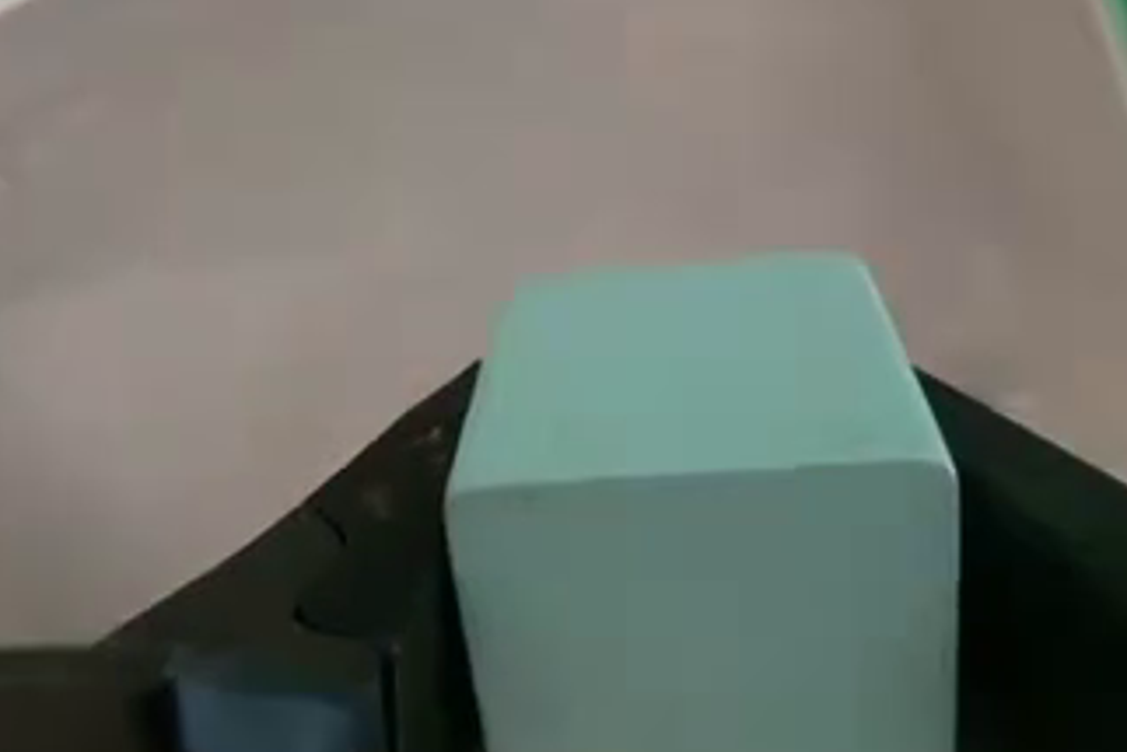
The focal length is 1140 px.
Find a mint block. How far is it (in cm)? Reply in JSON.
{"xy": [701, 515], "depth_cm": 7.1}
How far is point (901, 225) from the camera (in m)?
0.22
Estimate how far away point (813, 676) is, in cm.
7.5
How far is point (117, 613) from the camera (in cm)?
19.7
